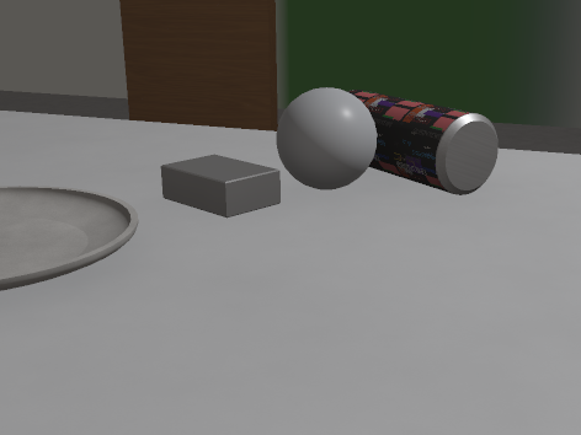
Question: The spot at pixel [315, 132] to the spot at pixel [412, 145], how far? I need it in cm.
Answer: 6.7

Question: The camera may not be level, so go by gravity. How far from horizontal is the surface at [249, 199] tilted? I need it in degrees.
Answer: 90

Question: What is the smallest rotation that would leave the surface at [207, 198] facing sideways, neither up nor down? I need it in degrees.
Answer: 0

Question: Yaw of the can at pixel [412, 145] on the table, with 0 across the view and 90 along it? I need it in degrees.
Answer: 58

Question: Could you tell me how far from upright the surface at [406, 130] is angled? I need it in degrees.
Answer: 29

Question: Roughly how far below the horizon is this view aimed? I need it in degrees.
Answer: 17

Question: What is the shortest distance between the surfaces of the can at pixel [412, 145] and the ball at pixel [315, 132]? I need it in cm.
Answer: 0.6

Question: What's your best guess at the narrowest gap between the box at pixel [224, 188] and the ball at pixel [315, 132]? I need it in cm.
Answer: 1.6

